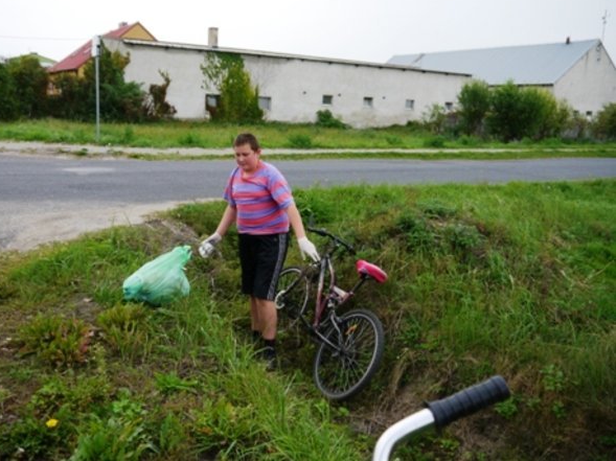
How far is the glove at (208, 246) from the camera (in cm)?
348.0
